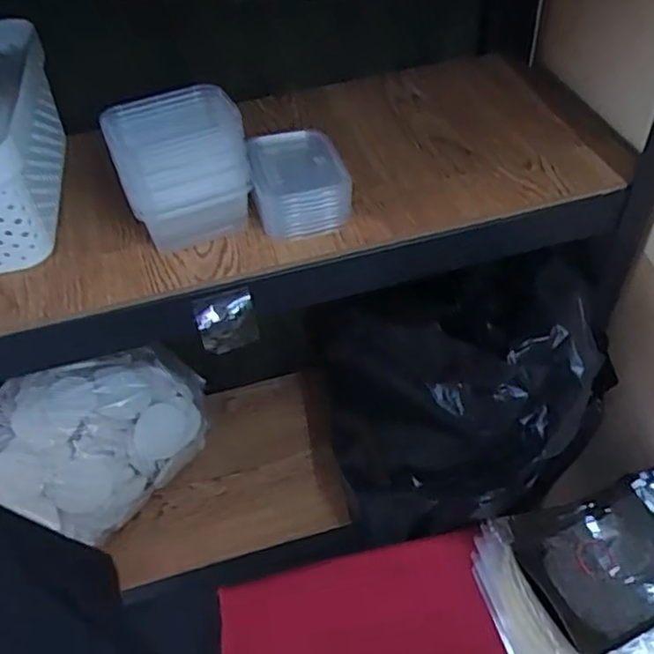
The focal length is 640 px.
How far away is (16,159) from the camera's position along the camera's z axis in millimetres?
520

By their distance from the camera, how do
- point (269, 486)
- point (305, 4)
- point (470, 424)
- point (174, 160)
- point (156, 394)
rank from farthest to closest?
point (269, 486)
point (156, 394)
point (470, 424)
point (174, 160)
point (305, 4)

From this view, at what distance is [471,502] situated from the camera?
62.6 centimetres

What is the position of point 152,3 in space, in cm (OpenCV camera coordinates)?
(-14.9, -27.5, 54.0)

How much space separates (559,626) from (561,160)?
46.3cm

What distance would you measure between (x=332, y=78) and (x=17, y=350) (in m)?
0.453

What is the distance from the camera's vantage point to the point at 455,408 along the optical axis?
0.617 m

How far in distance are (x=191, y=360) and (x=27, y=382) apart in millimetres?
241

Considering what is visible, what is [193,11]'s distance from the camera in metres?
0.529

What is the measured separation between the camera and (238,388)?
1.111 m

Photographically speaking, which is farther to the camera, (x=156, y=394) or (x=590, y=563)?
(x=156, y=394)

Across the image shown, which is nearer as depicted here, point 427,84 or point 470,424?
point 470,424

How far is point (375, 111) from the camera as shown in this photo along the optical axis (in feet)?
2.697

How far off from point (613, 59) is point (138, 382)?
2.427ft

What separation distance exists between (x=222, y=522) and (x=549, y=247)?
24.41 inches

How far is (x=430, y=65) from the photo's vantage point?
81.0 centimetres

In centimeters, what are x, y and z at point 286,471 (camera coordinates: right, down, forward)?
(-6.3, 22.6, 99.2)

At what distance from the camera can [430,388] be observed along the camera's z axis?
64.5 centimetres

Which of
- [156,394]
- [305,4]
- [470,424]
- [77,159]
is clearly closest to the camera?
[305,4]

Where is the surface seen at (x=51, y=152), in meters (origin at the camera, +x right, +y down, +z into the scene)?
(-0.280, -0.178, 0.646)

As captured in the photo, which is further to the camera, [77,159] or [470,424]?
[77,159]

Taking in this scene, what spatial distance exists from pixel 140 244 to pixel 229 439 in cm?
52.0

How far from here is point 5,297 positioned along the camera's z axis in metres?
0.543
